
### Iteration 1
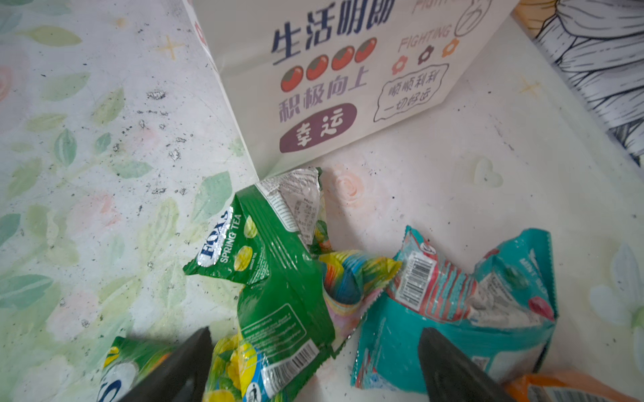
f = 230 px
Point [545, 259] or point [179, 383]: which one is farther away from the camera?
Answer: Point [545, 259]
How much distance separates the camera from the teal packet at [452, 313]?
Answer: 14.3 cm
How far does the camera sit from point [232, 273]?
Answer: 16.3 cm

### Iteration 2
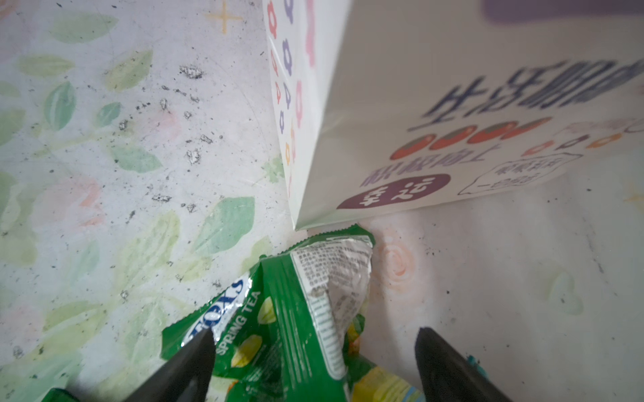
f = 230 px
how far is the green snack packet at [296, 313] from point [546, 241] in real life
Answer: 24.0 cm
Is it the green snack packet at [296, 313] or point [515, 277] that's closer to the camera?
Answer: The green snack packet at [296, 313]
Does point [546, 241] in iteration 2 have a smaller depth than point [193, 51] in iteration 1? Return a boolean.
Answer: True
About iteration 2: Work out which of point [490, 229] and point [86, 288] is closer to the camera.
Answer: Point [86, 288]
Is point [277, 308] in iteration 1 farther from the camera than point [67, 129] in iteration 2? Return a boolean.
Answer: False
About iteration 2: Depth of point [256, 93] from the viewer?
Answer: 19.0 cm
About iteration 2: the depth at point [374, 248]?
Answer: 17.8 cm
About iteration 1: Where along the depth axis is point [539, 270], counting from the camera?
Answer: 16.3 cm
